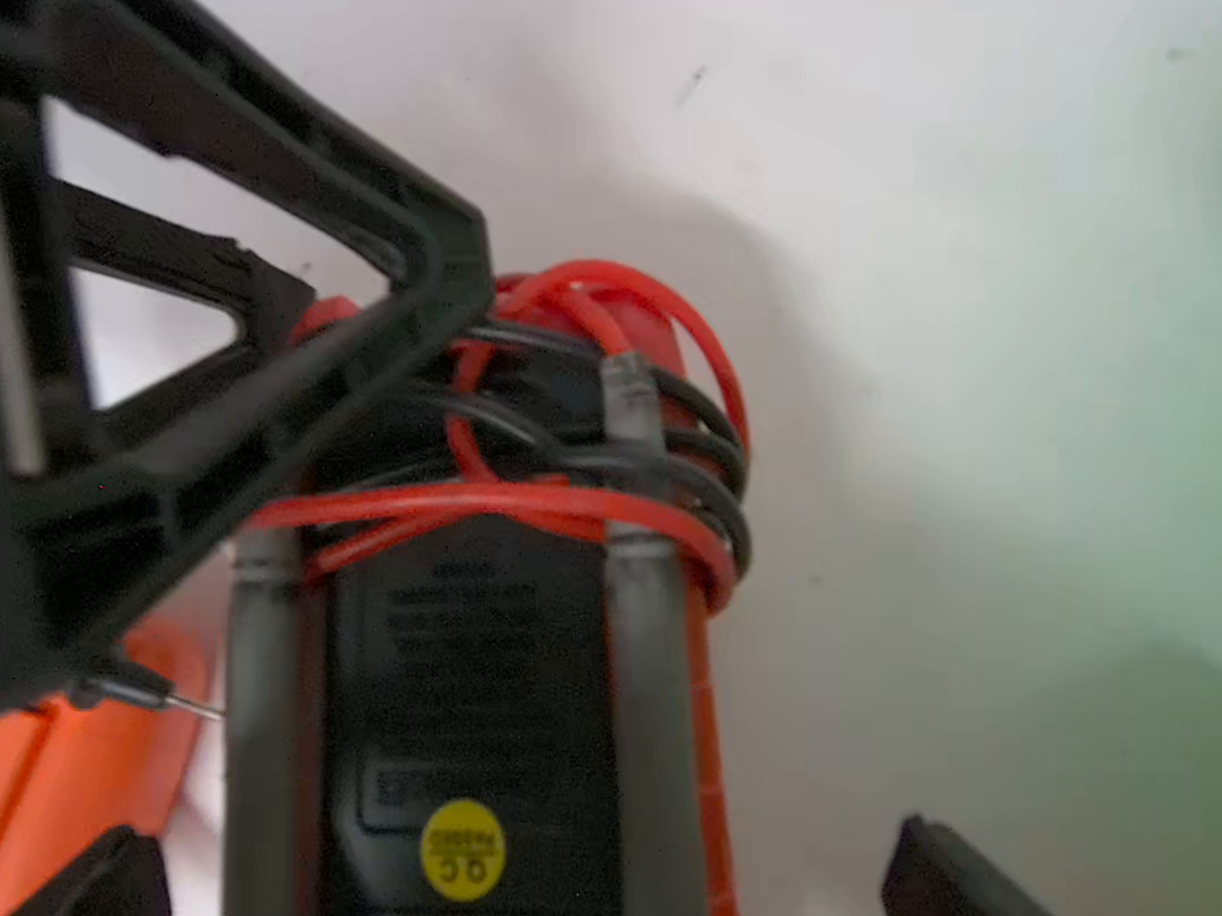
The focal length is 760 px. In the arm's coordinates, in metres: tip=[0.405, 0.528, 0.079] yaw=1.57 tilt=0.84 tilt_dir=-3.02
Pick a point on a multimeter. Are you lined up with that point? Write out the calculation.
Multimeter: pixel (478, 696)
Spot straight below the gripper: (528, 859)
Error right in the picture ≈ -0.007 m
Error up in the picture ≈ 0.019 m
Picture right, in the arm's axes = (cos(yaw), sin(yaw)) = (cos(1.57), sin(1.57)) = (0.001, 1.000)
Picture up, in the arm's axes = (-sin(yaw), cos(yaw)) = (-1.000, 0.001)
Move = error right × picture right + error up × picture up = -0.007 × (0.001, 1.000) + 0.019 × (-1.000, 0.001) = (-0.019, -0.007) m
Target = tip + move = (0.405, 0.528) + (-0.019, -0.007) = (0.386, 0.521) m
Length of the move = √((-0.019)² + (-0.007)²) = 0.02025 m
Lined up (within 0.02 m)? 0.02025 ≥ 0.02, so no
